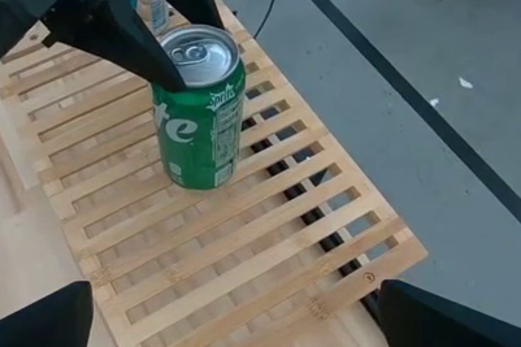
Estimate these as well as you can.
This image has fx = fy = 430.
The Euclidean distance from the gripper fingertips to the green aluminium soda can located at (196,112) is 18 cm.
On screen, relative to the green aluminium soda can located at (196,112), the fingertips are lower.
